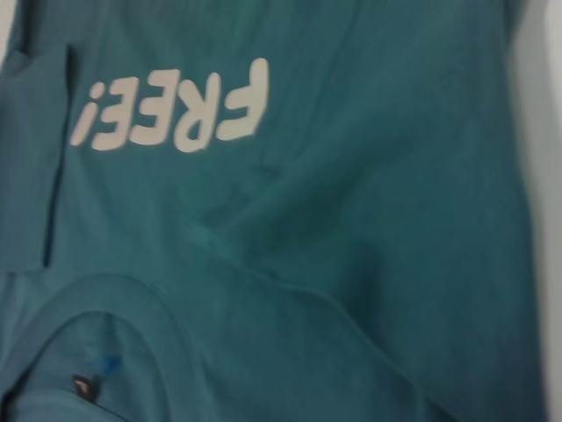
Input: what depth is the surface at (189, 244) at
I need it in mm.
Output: Estimated at 300 mm.
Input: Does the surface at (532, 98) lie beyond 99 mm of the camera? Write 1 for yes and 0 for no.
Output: 1
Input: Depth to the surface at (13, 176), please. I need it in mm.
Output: Approximately 425 mm.
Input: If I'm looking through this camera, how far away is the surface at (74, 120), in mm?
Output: Looks like 402 mm.
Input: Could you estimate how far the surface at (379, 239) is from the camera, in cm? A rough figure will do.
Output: I'd estimate 23 cm.
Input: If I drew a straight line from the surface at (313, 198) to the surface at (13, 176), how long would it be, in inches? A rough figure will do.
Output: Best guess: 11 in.
